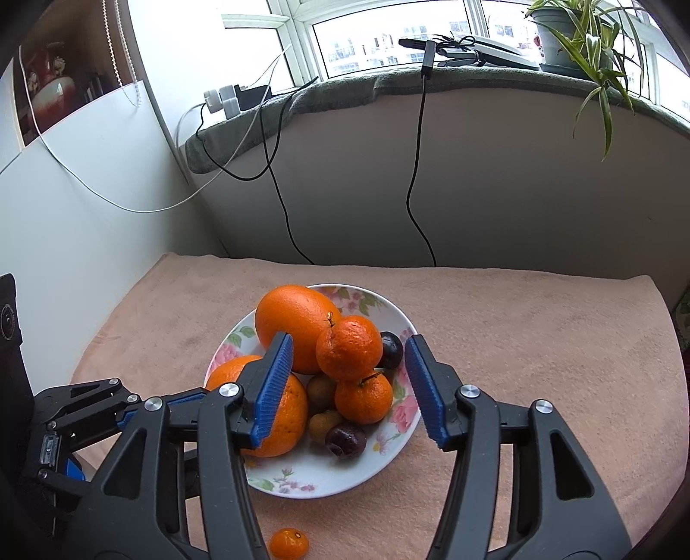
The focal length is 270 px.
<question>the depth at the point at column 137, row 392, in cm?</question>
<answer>22.8 cm</answer>
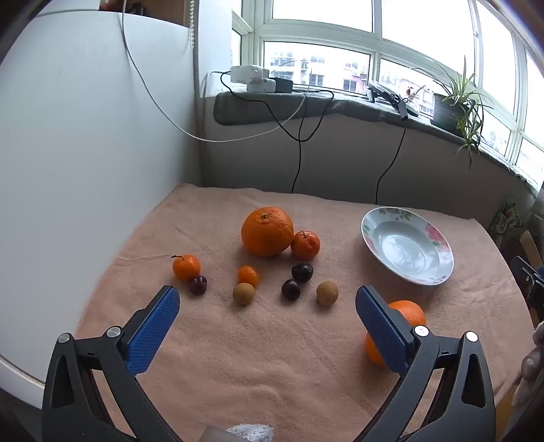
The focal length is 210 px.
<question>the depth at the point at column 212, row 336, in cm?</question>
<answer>19.6 cm</answer>
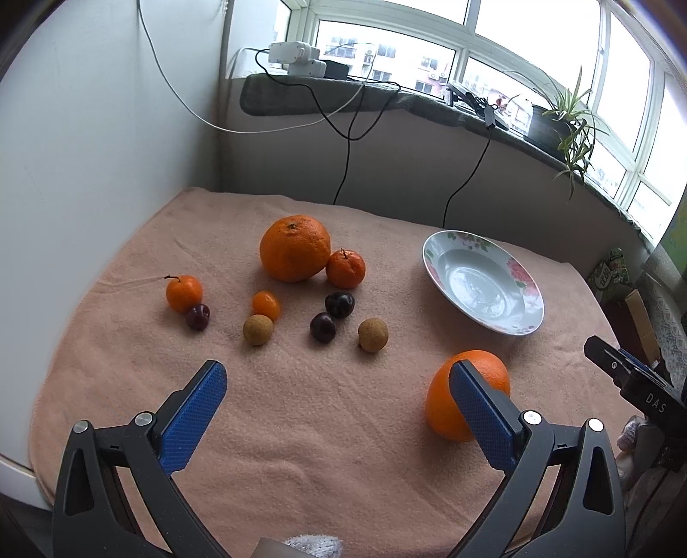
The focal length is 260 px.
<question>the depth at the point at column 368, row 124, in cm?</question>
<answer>41.6 cm</answer>
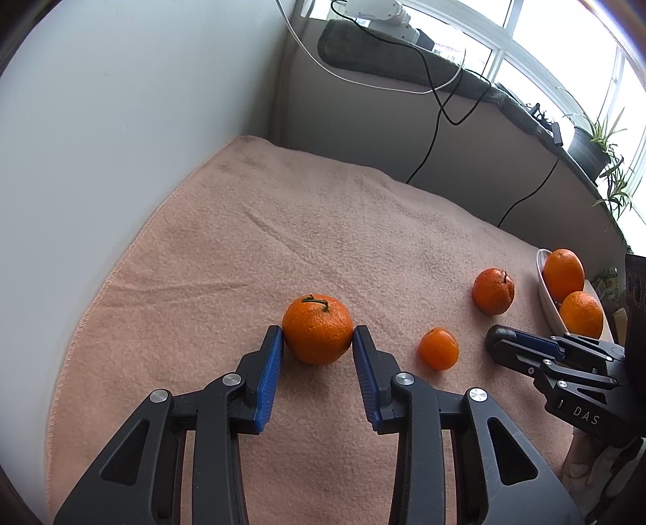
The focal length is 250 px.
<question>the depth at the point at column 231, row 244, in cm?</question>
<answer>16.1 cm</answer>
